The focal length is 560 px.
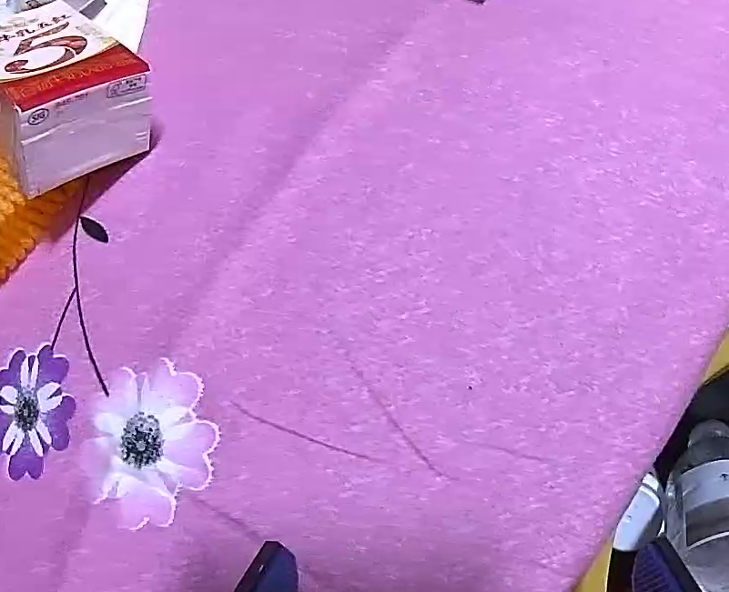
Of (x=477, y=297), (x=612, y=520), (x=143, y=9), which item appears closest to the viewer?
(x=612, y=520)

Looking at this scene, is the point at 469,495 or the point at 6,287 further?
the point at 6,287

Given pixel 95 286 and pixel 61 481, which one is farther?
pixel 95 286

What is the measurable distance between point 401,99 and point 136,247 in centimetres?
10.0

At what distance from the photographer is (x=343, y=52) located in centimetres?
19.8

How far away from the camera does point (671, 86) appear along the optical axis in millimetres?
174

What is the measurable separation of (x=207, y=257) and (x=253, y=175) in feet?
0.102

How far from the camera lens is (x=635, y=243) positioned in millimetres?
153

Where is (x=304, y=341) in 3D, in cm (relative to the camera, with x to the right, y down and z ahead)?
(-1.7, 1.2, 15.6)

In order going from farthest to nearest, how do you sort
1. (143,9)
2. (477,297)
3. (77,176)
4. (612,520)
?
(143,9) → (77,176) → (477,297) → (612,520)

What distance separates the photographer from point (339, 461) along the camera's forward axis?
0.467 ft

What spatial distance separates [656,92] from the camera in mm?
174

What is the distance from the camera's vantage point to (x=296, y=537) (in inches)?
5.37

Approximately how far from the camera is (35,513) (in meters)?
0.151

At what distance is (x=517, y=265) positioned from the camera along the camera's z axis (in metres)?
0.156

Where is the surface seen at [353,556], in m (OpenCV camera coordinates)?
(-0.004, 0.066, 0.132)

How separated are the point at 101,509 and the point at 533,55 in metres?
0.207

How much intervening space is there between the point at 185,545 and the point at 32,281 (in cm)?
11.4

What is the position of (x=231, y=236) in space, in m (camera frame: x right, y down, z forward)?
(-0.042, -0.019, 0.173)

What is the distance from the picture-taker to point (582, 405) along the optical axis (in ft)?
0.452

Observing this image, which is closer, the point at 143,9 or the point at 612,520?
the point at 612,520

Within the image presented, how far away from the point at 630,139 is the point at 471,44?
6.7 cm

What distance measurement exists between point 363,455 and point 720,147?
0.156m
